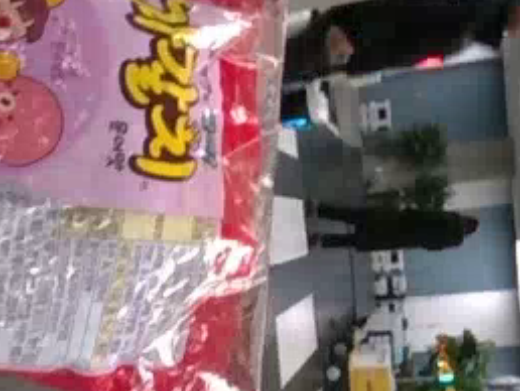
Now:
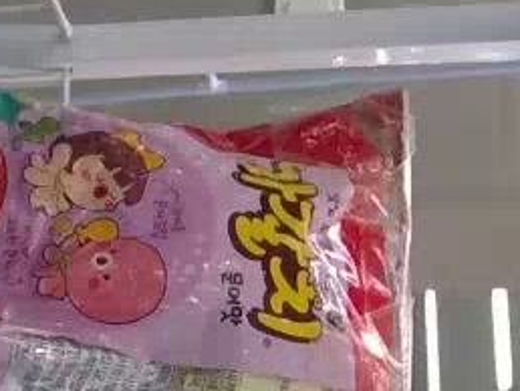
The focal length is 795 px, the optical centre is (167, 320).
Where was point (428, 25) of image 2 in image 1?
out of view
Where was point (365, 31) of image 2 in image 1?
out of view
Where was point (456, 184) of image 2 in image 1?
out of view
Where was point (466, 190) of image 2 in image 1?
out of view
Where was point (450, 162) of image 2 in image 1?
out of view
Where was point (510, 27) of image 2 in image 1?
out of view
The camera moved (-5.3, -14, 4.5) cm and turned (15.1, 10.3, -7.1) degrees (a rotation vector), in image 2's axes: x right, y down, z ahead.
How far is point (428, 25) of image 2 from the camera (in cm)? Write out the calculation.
Same point in image 1: out of view, so can't triangulate
Estimated depth ≈ 27.9 cm
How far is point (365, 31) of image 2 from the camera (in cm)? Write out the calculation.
Same point in image 1: out of view, so can't triangulate
Estimated depth ≈ 28.1 cm
